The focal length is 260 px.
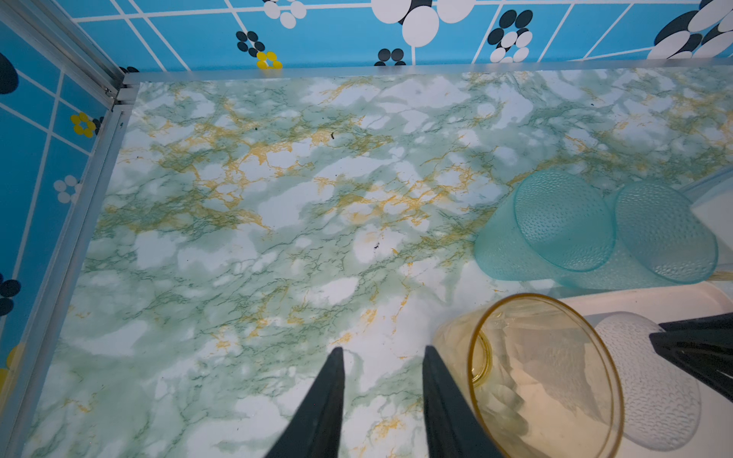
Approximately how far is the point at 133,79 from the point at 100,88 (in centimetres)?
4.7

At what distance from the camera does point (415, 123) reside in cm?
36.5

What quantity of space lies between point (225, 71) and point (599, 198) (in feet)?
1.642

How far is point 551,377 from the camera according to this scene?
0.180 meters

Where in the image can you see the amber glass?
(548, 377)

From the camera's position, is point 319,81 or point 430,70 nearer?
point 319,81

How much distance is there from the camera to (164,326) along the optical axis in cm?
25.9

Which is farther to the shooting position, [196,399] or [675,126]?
[675,126]

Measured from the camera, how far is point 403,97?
381 millimetres

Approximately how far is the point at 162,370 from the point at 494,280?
349 mm

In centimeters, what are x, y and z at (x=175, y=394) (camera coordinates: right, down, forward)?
(-19.4, 15.9, 24.0)

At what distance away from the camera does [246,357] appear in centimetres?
25.4

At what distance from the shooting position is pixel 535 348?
0.657 feet

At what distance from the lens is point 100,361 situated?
0.806 feet

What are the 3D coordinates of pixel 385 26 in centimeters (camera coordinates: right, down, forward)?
(0.5, -25.6, 37.8)

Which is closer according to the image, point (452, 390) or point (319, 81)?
point (452, 390)

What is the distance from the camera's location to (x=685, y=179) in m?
0.357

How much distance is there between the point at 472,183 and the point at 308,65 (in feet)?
1.030
